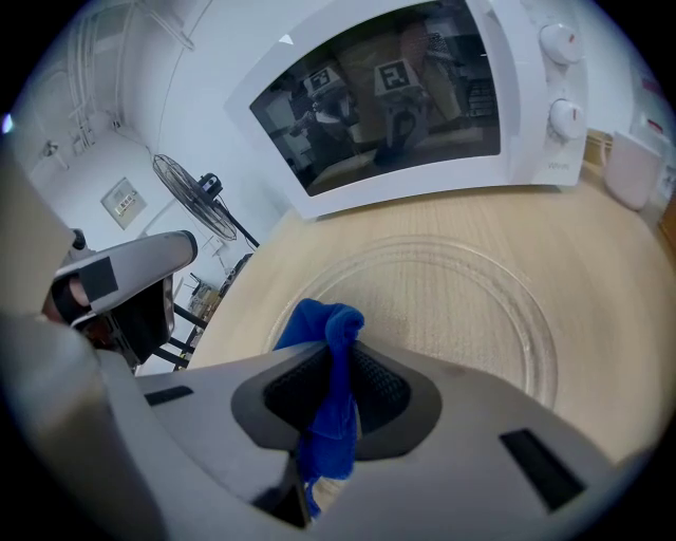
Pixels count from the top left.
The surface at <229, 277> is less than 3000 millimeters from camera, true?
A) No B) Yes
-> B
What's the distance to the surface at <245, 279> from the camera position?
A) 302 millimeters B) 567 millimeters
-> A
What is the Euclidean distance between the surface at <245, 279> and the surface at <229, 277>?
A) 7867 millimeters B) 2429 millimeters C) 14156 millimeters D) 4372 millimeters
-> B
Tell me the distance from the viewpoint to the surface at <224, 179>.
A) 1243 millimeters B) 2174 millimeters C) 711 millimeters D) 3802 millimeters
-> A
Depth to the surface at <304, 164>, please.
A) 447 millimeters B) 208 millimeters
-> B
